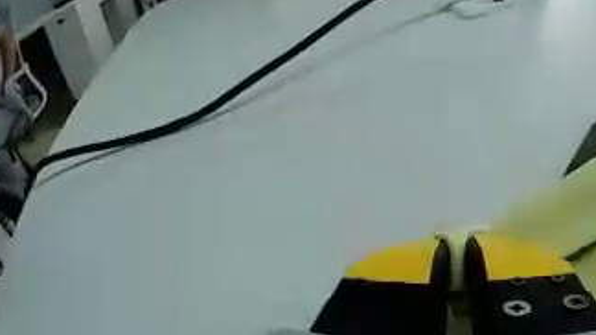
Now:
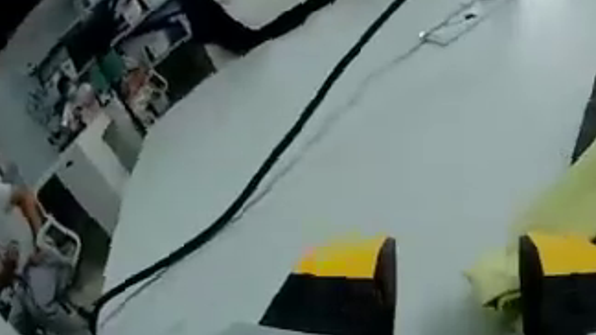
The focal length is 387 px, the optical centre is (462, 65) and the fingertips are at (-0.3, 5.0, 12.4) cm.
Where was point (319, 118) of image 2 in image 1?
[320, 51]
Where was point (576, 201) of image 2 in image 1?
[559, 213]
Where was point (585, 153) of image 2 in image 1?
[581, 169]
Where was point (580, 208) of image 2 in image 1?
[560, 222]
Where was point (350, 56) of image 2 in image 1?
[367, 0]
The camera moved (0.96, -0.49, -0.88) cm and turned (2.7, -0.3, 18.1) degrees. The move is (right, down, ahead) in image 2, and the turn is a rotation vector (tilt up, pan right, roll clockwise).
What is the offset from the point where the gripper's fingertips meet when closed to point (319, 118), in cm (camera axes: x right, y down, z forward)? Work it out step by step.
In image 1: (320, 51)
Lens distortion: small
With the camera's turn undone = (320, 51) rotated by (-2.7, 0.3, -18.1) degrees = (327, 113)
Shift in x = 327 − 319 = 8 px, too small to triangulate
Depth ≈ 31.7 cm
Right of the camera ≈ -12.4 cm
Down from the camera ≈ 4.6 cm
From the fingertips = (right, down, depth) − fingertips = (-12.4, 4.6, 31.7) − (-0.3, 5.0, 12.4) = (-12.1, -0.4, 19.3) cm
Between the fingers? no
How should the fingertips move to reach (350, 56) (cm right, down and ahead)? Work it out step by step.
In image 1: (367, 0)
Lens distortion: small
With the camera's turn undone = (367, 0) rotated by (-2.7, 0.3, -18.1) degrees = (357, 51)
Shift in x = 357 − 350 = 7 px, too small to triangulate
Depth ≈ 30.6 cm
Right of the camera ≈ -9.1 cm
Down from the camera ≈ -0.8 cm
From the fingertips = (right, down, depth) − fingertips = (-9.1, -0.8, 30.6) − (-0.3, 5.0, 12.4) = (-8.8, -5.8, 18.2) cm
Between the fingers? no
